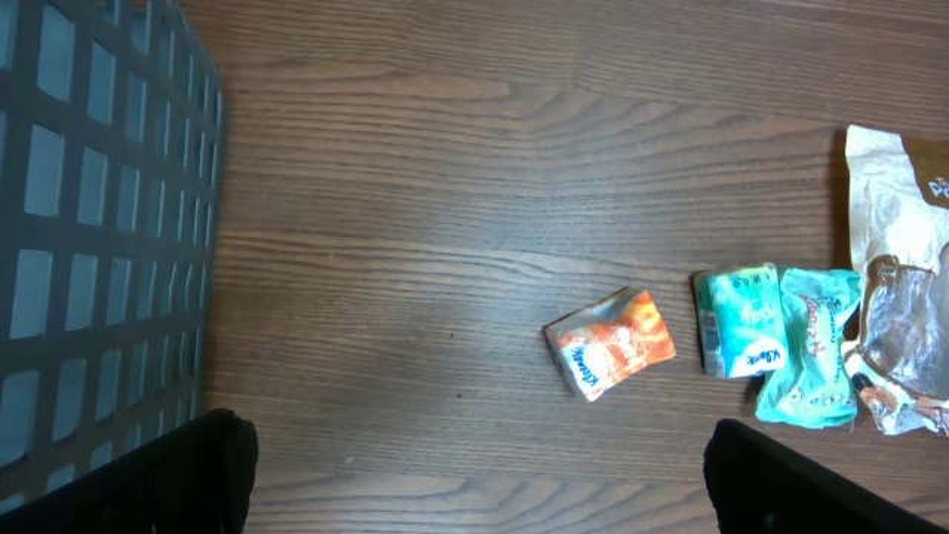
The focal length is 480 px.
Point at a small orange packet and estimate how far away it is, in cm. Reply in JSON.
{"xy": [611, 338], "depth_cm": 31.6}
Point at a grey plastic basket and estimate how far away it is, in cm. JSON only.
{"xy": [113, 120], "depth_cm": 17.5}
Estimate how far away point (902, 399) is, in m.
0.346
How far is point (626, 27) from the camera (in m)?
0.361
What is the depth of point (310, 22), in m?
0.337
